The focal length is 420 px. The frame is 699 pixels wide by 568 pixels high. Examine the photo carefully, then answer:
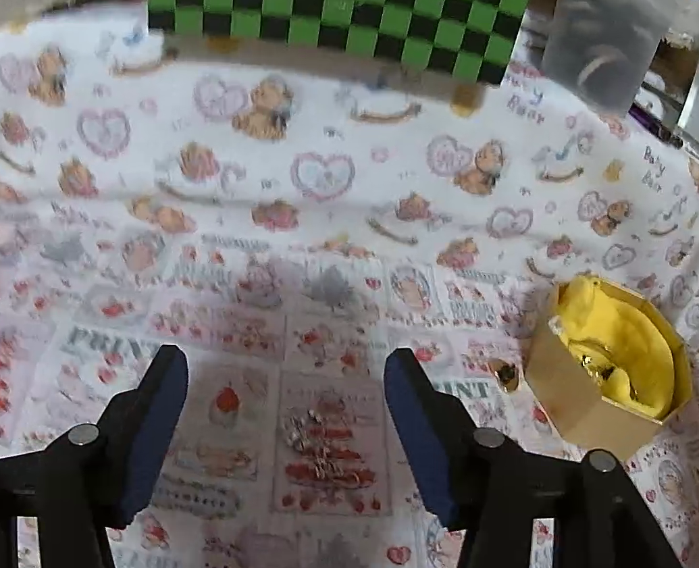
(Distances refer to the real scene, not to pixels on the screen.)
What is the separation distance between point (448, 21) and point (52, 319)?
248 mm

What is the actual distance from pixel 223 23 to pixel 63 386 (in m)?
0.18

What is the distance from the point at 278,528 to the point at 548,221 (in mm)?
253

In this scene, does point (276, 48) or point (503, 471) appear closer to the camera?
point (503, 471)

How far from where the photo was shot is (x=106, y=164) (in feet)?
0.69

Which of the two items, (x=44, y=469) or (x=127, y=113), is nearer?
(x=44, y=469)

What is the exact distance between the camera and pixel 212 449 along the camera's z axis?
0.16 meters

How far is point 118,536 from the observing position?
0.12 m

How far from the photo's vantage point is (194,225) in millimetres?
253

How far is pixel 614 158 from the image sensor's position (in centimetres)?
23.3

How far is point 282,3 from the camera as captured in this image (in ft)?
0.48

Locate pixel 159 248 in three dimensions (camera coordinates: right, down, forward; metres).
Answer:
(-0.118, -0.021, 0.239)

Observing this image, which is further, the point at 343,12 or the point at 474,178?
the point at 474,178

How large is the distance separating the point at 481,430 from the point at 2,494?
0.10 meters

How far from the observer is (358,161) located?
0.23 meters

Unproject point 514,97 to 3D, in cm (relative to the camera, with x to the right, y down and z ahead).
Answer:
(9.8, -10.2, 20.7)

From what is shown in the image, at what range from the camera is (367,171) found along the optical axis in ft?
0.76
